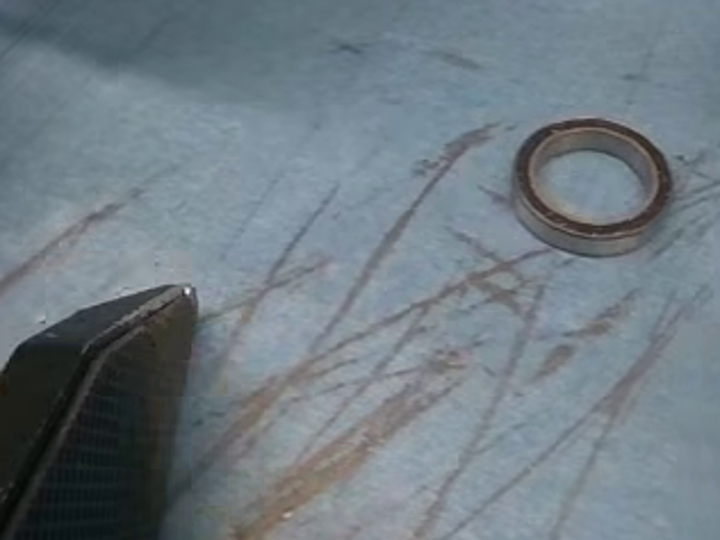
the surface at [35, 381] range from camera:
77 mm
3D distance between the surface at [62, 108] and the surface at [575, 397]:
84 mm
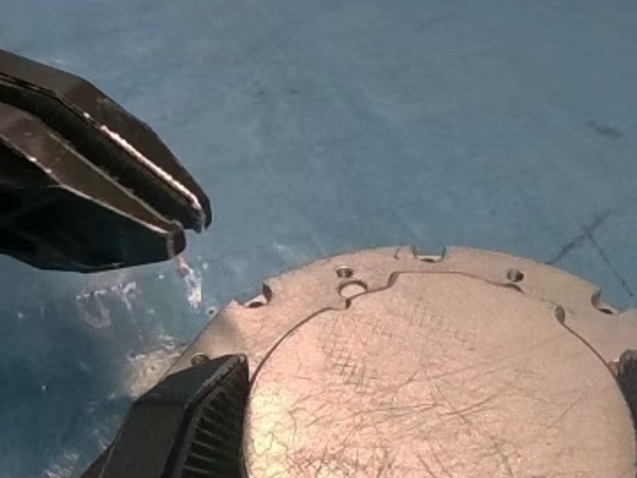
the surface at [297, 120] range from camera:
239 mm
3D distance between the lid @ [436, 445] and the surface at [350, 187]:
128 mm
